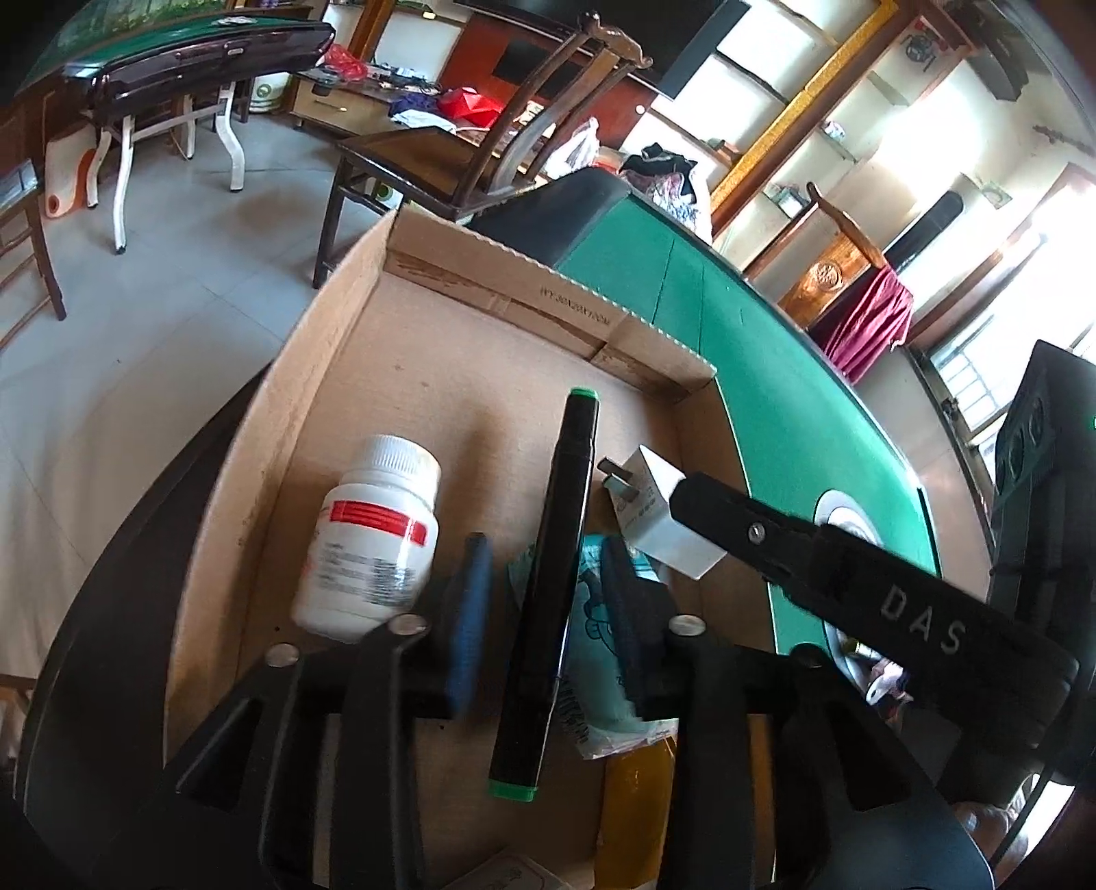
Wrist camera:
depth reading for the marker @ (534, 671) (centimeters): 9.6
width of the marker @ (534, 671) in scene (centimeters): 1.3
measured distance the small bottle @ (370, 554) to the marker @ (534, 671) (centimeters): 5.0
